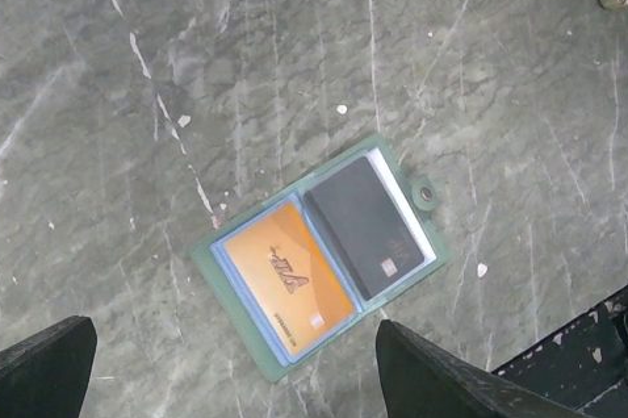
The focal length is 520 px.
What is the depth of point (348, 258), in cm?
34.9
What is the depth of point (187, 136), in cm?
33.1
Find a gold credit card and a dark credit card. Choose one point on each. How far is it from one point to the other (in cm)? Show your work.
Gold credit card: at (280, 263), depth: about 33.8 cm
Dark credit card: at (354, 210), depth: about 34.9 cm
Difference in the image plane: about 6.2 cm
Depth difference = 34.9 - 33.8 = 1.1 cm
Total distance = sqrt(difference in the image plane^2 + depth difference^2) = sqrt(6.2^2 + 1.1^2) = 6.3 cm
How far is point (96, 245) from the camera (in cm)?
31.3
